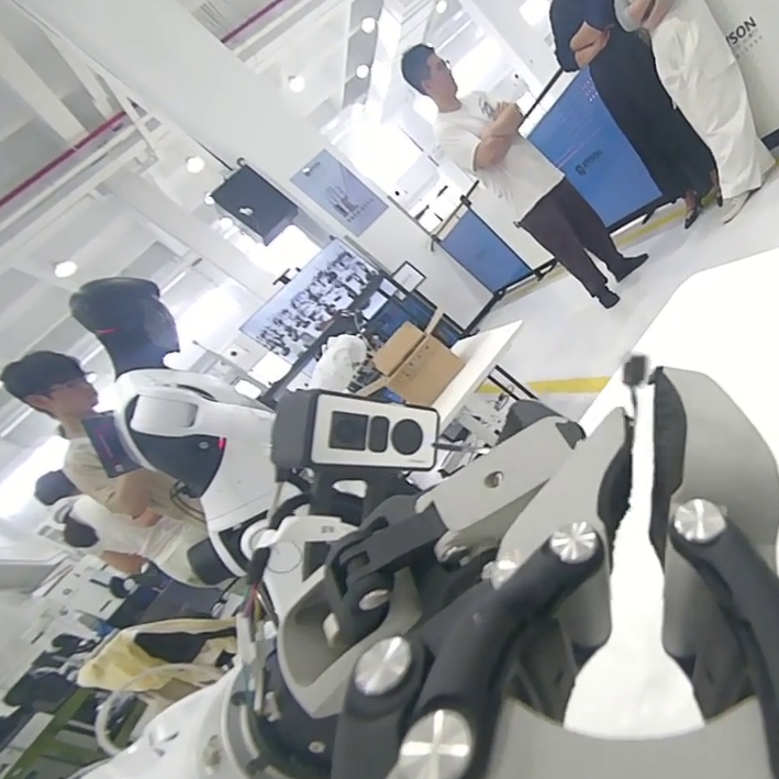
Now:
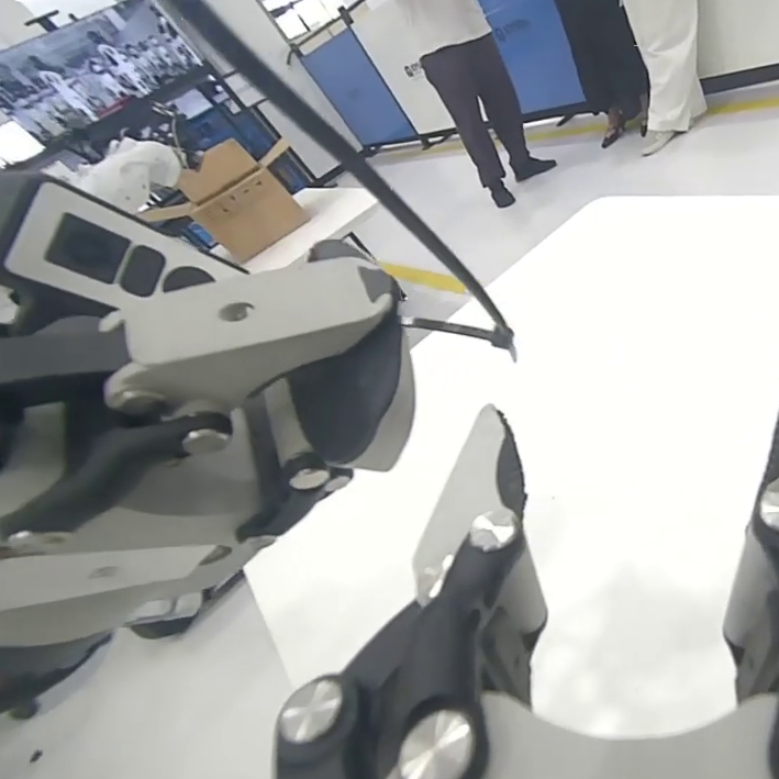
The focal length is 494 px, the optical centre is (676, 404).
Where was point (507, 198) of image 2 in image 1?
[612, 299]
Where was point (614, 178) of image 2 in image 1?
[701, 252]
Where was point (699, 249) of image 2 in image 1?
out of view
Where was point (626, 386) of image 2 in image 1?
hidden
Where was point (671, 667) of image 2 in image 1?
out of view
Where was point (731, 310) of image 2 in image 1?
out of view
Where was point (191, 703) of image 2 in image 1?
out of view
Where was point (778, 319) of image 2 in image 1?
out of view
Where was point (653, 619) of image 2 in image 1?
out of view
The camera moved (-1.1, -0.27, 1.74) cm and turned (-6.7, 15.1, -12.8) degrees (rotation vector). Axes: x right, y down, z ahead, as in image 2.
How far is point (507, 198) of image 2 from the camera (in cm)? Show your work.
In image 1: (612, 299)
Lens distortion: small
With the camera's turn undone = (612, 299) rotated by (6.7, -15.1, 12.8) degrees = (503, 199)
Shift in x = 503 − 507 = -4 px, too small to triangulate
Depth by eye ≈ 252.8 cm
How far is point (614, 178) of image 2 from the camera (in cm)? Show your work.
In image 1: (701, 252)
Lens distortion: small
With the camera's turn undone = (701, 252) rotated by (6.7, -15.1, 12.8) degrees = (611, 179)
Shift in x = 611 − 614 = -3 px, too small to triangulate
Depth by eye ≈ 230.8 cm
